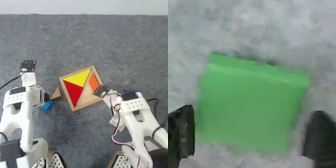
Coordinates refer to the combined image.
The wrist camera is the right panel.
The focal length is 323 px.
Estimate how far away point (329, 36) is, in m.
0.110
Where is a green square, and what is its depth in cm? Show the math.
Pixel: (251, 102)
Edge pixels: (197, 95), (298, 114)
Size in the image = sqrt((298 - 197)^2 + (114 - 95)^2) = 103 px
True size: about 3.7 cm
Distance from the camera = focal length * true size / size in the image = 323 * 3.7 / 103 = 11.6 cm
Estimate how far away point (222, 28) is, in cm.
11.2
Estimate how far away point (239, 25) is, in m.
0.111
